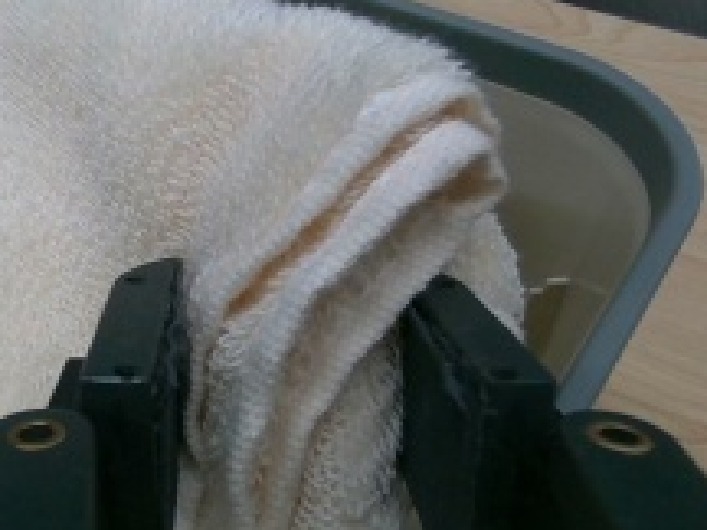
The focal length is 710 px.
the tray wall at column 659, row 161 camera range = 147 mm.
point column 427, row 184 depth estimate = 88 mm.
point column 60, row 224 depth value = 112 mm.
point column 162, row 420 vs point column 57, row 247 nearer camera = Point column 162, row 420.
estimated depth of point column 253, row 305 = 87 mm.
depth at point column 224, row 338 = 86 mm.
